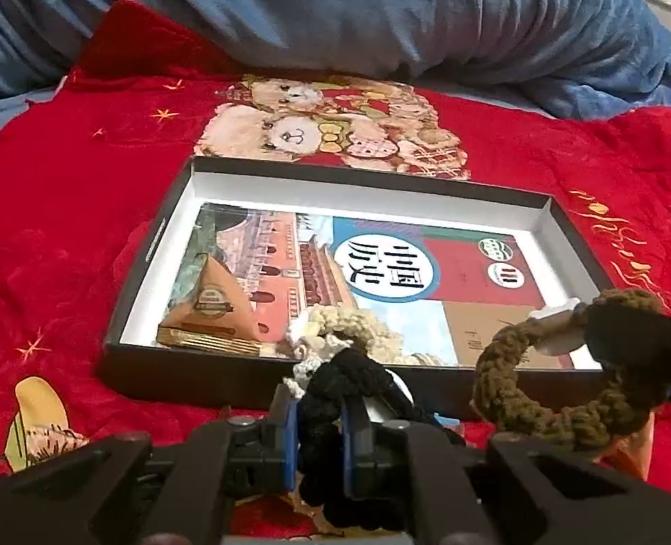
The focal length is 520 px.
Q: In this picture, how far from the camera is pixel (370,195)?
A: 42.8 centimetres.
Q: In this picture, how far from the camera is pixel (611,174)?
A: 59.9 centimetres.
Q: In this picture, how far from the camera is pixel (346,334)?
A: 30.4 centimetres.
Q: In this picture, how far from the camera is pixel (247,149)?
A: 50.3 centimetres.
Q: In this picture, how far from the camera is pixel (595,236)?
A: 46.1 centimetres.
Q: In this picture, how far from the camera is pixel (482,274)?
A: 38.1 centimetres.
